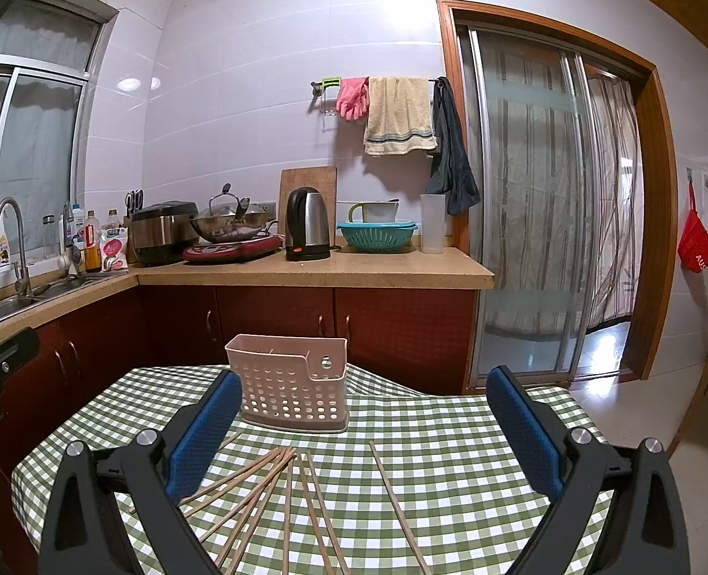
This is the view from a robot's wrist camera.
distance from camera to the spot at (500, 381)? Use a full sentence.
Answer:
Looking through the camera, the spot at (500, 381) is about 9.8 centimeters away.
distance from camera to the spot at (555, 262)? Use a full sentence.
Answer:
Looking through the camera, the spot at (555, 262) is about 143.4 centimeters away.
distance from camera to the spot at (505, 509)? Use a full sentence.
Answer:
Looking through the camera, the spot at (505, 509) is about 26.6 centimeters away.
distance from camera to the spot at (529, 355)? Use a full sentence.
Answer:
Looking through the camera, the spot at (529, 355) is about 158.3 centimeters away.
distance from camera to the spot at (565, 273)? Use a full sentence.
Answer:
Looking through the camera, the spot at (565, 273) is about 142.9 centimeters away.
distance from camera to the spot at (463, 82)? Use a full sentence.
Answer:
Looking through the camera, the spot at (463, 82) is about 105.7 centimeters away.
